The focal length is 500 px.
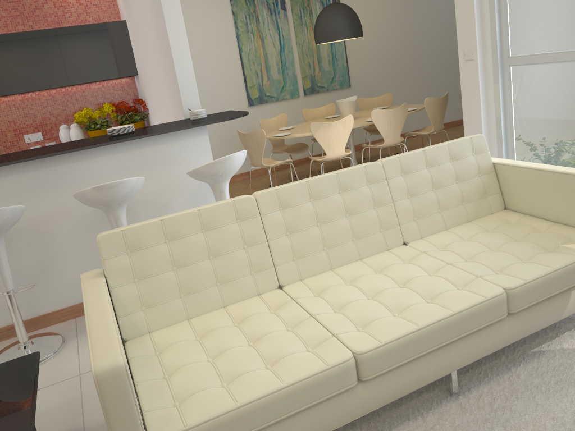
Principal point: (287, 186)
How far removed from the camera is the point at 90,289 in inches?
83.7

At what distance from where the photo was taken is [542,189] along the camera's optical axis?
2.84m

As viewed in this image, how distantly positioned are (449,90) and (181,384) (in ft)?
25.8

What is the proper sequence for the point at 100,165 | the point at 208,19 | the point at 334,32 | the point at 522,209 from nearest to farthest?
the point at 522,209 → the point at 100,165 → the point at 334,32 → the point at 208,19

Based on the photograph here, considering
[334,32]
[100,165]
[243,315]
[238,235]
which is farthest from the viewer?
[334,32]

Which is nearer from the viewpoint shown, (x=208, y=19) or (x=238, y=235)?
(x=238, y=235)

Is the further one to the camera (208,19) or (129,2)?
(208,19)

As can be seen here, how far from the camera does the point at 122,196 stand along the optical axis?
313 centimetres

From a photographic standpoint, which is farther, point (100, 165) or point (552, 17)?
point (552, 17)

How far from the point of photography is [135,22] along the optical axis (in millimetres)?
5459

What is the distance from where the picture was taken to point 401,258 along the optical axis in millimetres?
2673

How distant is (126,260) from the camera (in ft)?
7.52

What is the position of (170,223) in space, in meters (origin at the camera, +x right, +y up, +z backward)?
(-0.56, -0.18, -2.38)

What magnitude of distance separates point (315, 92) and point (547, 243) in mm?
5370

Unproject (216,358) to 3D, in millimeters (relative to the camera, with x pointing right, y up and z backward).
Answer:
(-291, -705, -2034)

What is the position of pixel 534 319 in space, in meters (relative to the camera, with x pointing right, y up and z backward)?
(1.13, -0.61, -2.28)

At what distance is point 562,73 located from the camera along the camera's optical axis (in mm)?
4202

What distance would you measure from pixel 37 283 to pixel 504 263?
3.03m

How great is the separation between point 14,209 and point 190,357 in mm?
1599

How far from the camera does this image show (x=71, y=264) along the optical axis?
11.7ft

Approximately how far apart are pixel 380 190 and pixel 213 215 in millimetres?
967

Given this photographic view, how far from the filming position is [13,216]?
2.94 m

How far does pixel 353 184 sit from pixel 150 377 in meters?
1.42
